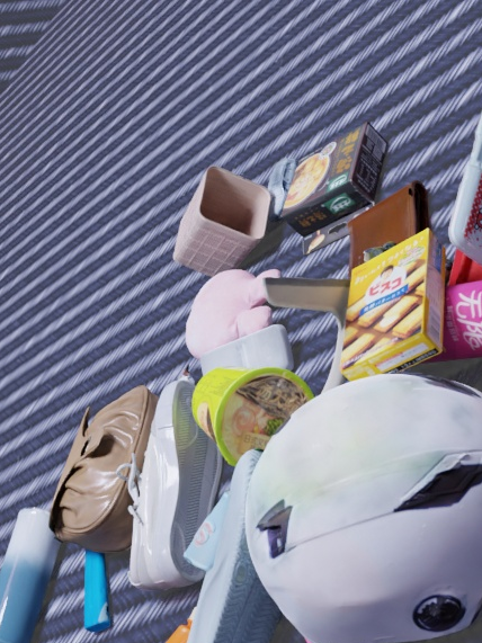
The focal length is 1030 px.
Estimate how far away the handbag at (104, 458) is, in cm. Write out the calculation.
Opposite edges: (138, 386), (107, 552)
Real size ≈ 20.2 cm
Size in pixels = √((138 - 107)² + (552 - 386)²) = 169 px
Depth = focal length · real size / size in pixels = 1030 · 20.2 / 169 = 123.1 cm
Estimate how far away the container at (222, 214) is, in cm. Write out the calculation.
Opposite edges: (244, 177), (201, 274)
Real size ≈ 13.5 cm
Size in pixels = √((244 - 201)² + (274 - 177)²) = 106 px
Depth = focal length · real size / size in pixels = 1030 · 13.5 / 106 = 131.2 cm
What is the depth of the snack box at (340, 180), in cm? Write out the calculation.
Opposite edges: (287, 224), (387, 142)
Real size ≈ 15.4 cm
Size in pixels = √((387 - 287)² + (224 - 142)²) = 129 px
Depth = focal length · real size / size in pixels = 1030 · 15.4 / 129 = 123.0 cm
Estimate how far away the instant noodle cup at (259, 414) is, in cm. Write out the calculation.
Opposite edges: (222, 456), (300, 377)
Real size ≈ 11.7 cm
Size in pixels = √((300 - 222)² + (456 - 377)²) = 111 px
Depth = focal length · real size / size in pixels = 1030 · 11.7 / 111 = 108.6 cm
